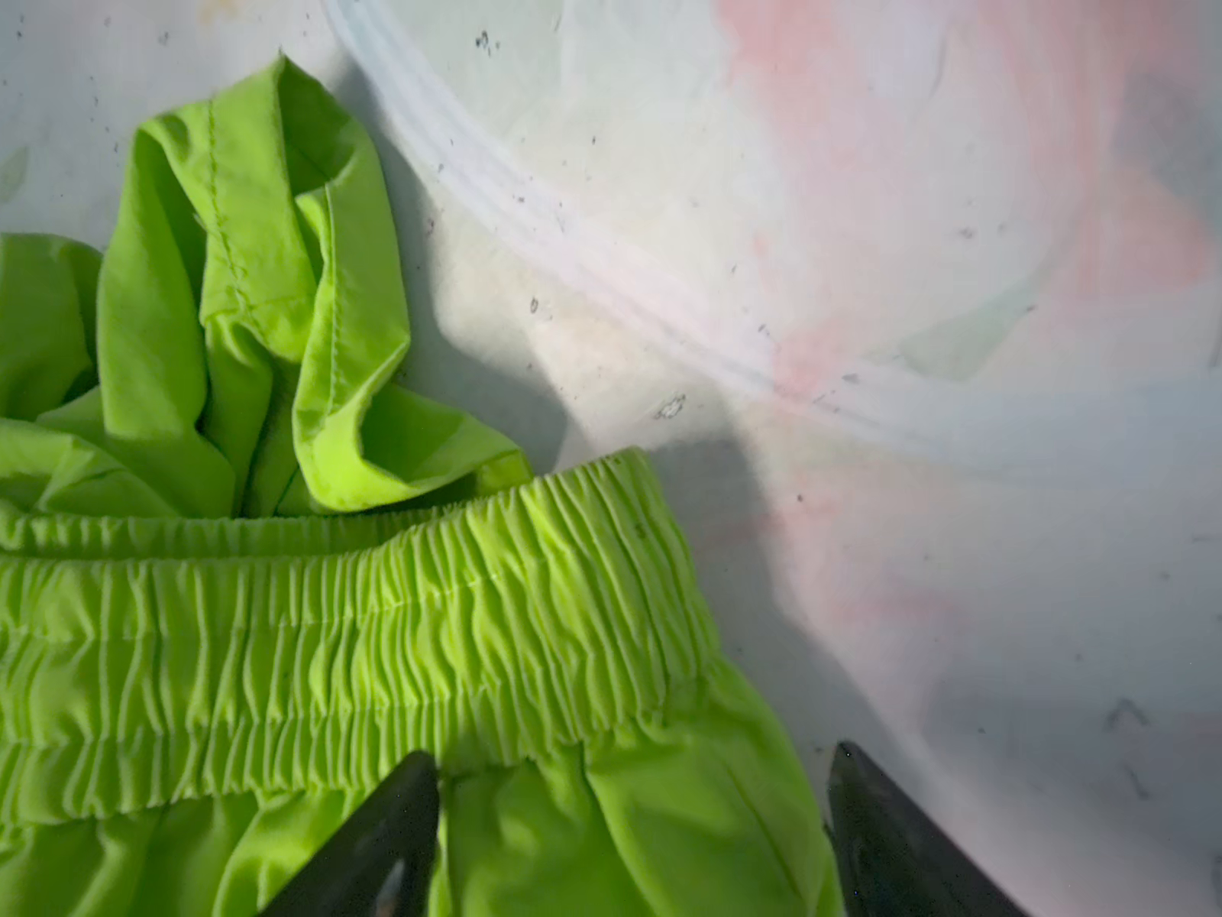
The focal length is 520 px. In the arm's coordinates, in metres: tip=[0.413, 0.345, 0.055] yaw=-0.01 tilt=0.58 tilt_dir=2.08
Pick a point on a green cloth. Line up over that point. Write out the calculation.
Green cloth: pixel (150, 393)
Going straight down, the gripper lands at: (630, 749)
Error right in the picture: about -0.135 m
Error up in the picture: about 0.073 m
Picture right, in the arm's axes = (cos(yaw), sin(yaw)) = (cos(-0.01), sin(-0.01)) = (1.000, -0.010)
Picture up, in the arm's axes = (-sin(yaw), cos(yaw)) = (0.010, 1.000)
Move = error right * picture right + error up * picture up = -0.135 * (1.000, -0.010) + 0.073 * (0.010, 1.000) = (-0.134, 0.074) m
New position = tip + move = (0.413, 0.345) + (-0.134, 0.074) = (0.279, 0.419) m
Distance to move = sqrt((-0.134)^2 + 0.074^2) = 0.153 m
Lined up before moving (within 0.02 m)? 0.153 >= 0.02, so no
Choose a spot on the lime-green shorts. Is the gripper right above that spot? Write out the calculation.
Lime-green shorts: pixel (231, 663)
Going straight down, the gripper lands at: (630, 749)
Error right in the picture: about -0.087 m
Error up in the picture: about 0.012 m
Picture right, in the arm's axes = (cos(yaw), sin(yaw)) = (cos(-0.01), sin(-0.01)) = (1.000, -0.010)
Picture up, in the arm's axes = (-sin(yaw), cos(yaw)) = (0.010, 1.000)
Move = error right * picture right + error up * picture up = -0.087 * (1.000, -0.010) + 0.012 * (0.010, 1.000) = (-0.087, 0.013) m
New position = tip + move = (0.413, 0.345) + (-0.087, 0.013) = (0.326, 0.358) m
Distance to move = sqrt((-0.087)^2 + 0.013^2) = 0.088 m
Lined up (within 0.02 m)? 0.088 >= 0.02, so no
